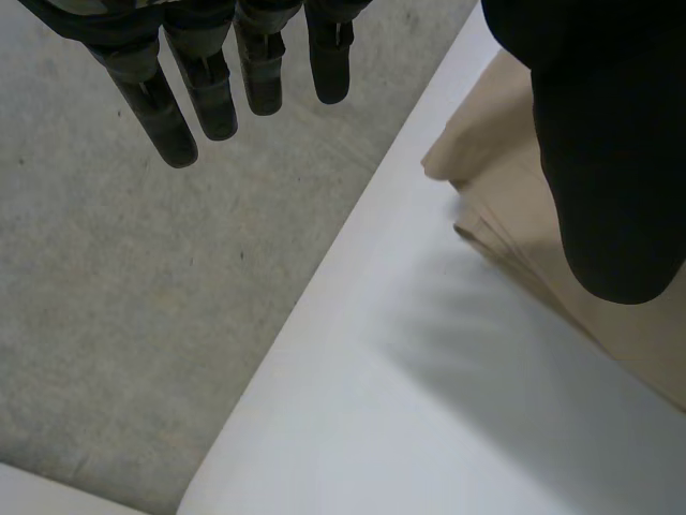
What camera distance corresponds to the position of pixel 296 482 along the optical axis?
33.0 centimetres

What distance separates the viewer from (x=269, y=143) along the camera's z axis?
1.878ft

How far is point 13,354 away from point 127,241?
18.9 cm

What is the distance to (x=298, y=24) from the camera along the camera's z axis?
57.1cm

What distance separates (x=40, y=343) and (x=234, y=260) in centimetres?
25.4

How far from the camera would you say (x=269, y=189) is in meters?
0.578

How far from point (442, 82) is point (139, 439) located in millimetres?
629

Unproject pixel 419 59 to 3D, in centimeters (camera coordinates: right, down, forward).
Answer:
(11.3, -30.1, 62.6)

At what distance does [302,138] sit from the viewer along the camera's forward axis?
1.920 feet

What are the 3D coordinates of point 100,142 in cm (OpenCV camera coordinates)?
(-30.0, -14.6, 51.4)

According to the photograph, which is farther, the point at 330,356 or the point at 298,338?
the point at 298,338

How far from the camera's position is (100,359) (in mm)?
534

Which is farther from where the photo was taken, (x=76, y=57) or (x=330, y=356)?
(x=76, y=57)

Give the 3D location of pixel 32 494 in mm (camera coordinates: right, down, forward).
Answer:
(-358, 268, 481)

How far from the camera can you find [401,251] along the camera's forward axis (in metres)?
0.394

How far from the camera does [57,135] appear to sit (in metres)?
0.500

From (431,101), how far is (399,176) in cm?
13.3

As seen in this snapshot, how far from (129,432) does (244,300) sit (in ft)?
0.748

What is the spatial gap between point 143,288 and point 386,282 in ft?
1.107

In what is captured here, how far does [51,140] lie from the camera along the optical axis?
19.64 inches

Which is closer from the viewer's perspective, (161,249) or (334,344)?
(334,344)
